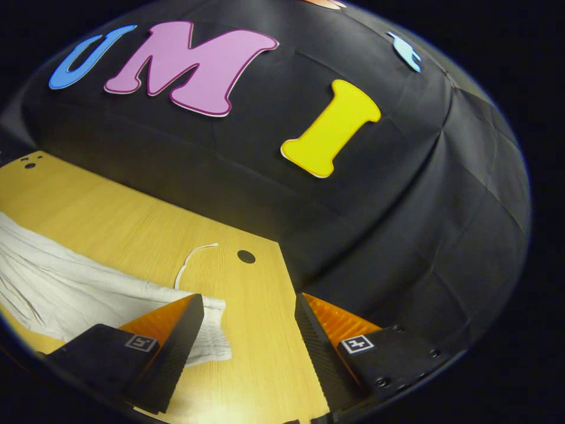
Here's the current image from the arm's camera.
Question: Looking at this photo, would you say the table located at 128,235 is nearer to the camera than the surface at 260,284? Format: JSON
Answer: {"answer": true}

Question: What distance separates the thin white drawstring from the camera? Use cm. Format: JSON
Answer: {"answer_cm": 31.1}

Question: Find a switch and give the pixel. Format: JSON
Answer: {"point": null}

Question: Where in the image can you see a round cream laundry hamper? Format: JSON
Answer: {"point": null}

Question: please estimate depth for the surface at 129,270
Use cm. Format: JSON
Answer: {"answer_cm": 24.1}

